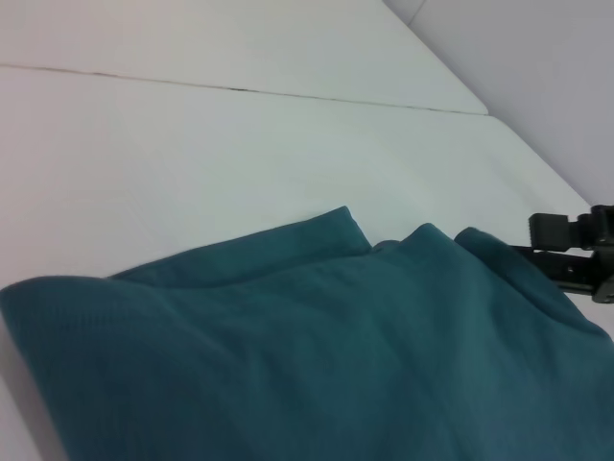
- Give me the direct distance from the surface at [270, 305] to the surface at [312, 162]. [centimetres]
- around 19.0 centimetres
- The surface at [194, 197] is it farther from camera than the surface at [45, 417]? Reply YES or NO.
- YES
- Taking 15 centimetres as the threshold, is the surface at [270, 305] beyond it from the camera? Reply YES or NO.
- YES
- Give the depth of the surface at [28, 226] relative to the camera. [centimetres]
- around 24.3 centimetres
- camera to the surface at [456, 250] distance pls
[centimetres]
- around 32.0 centimetres
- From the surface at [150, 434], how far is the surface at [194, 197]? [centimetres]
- around 16.2 centimetres
